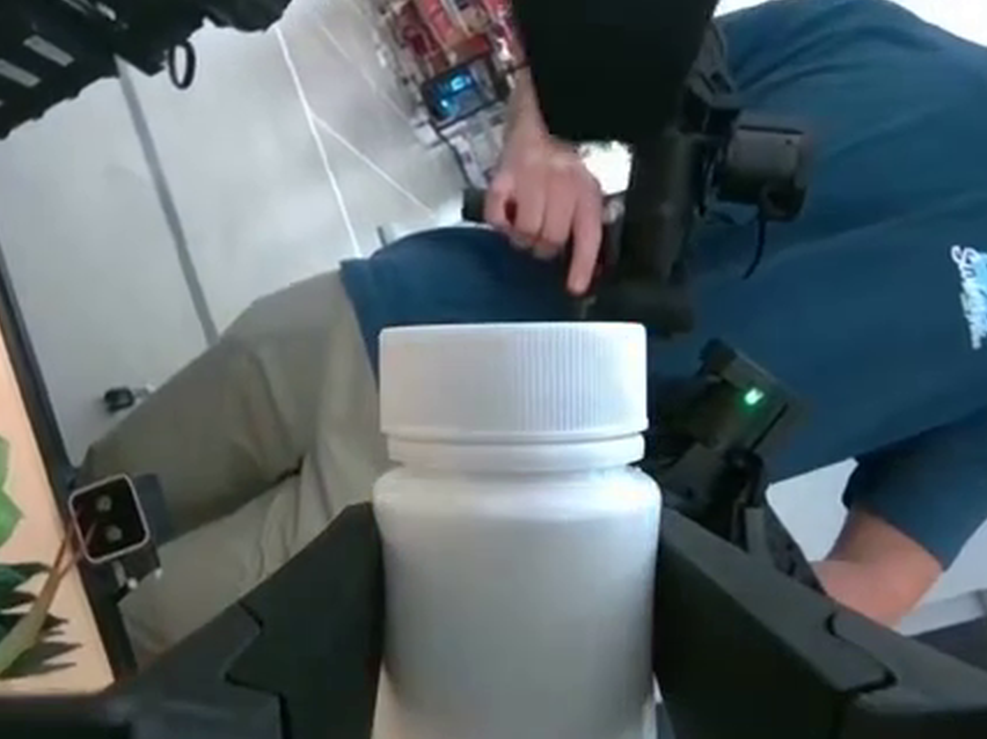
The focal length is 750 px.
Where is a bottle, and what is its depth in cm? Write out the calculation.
Location: (517, 506)
Endpoints: (385, 571), (652, 571)
Apparent span = 652 − 385 = 267 px
Physical span ≈ 3.2 cm
Depth = focal length × physical span / apparent span = 750 × 3.2 / 267 = 9.0 cm
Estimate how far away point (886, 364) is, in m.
0.558
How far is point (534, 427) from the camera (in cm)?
8.7
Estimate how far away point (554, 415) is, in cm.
8.7
